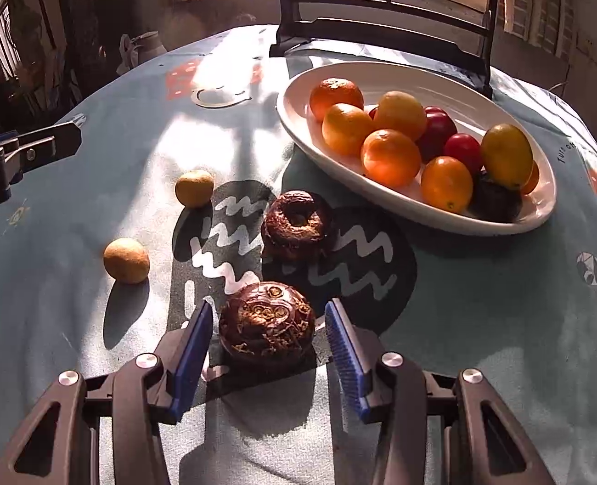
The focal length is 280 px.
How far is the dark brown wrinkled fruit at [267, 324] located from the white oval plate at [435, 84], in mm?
322 mm

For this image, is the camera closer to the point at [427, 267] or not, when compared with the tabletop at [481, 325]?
no

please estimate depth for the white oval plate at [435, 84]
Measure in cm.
26.9 cm

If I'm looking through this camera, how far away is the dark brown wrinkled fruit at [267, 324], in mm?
114 mm

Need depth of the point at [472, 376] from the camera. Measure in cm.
6.8 cm

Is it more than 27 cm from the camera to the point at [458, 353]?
no

